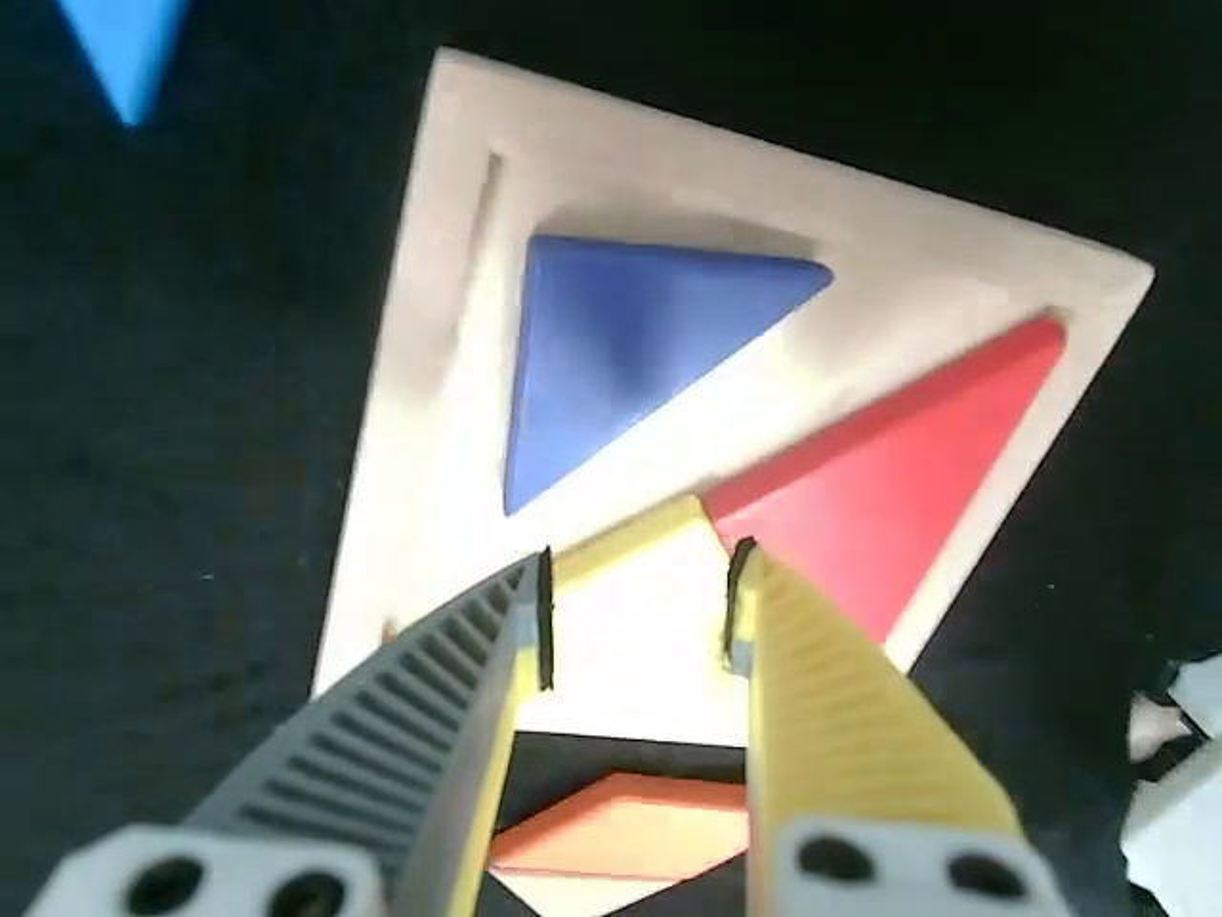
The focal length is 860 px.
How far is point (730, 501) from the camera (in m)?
0.17
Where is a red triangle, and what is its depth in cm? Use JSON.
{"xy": [898, 480], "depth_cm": 17.3}
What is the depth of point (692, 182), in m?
0.14
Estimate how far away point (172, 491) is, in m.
0.15
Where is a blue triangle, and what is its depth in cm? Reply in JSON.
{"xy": [611, 344], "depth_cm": 14.7}
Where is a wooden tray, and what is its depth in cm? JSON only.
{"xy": [411, 383], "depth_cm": 14.9}
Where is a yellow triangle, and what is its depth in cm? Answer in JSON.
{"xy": [631, 545], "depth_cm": 17.0}
